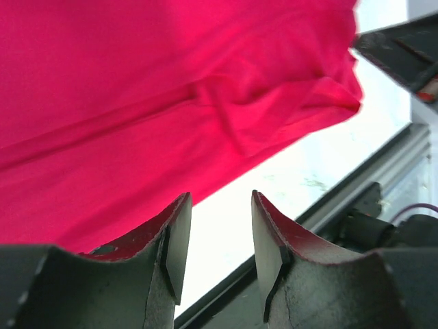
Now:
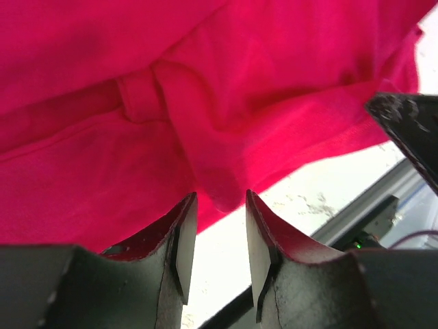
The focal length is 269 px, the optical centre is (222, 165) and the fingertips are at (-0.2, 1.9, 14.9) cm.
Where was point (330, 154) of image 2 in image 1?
[309, 130]
